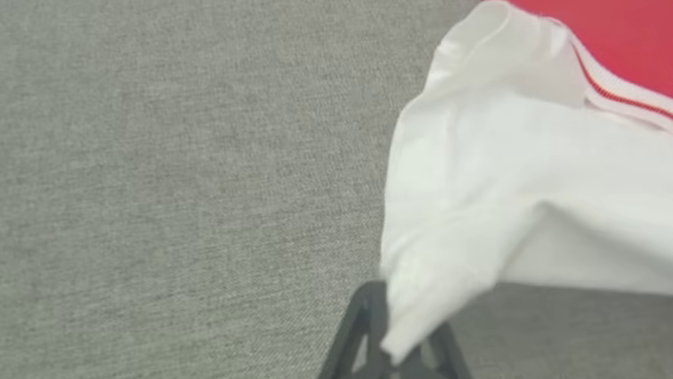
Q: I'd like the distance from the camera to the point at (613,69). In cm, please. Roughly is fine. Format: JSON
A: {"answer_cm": 21}
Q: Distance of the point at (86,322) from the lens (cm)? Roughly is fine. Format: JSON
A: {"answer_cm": 16}
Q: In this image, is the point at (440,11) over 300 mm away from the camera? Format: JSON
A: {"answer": false}
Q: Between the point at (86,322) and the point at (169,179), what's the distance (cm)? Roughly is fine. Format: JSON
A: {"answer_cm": 5}
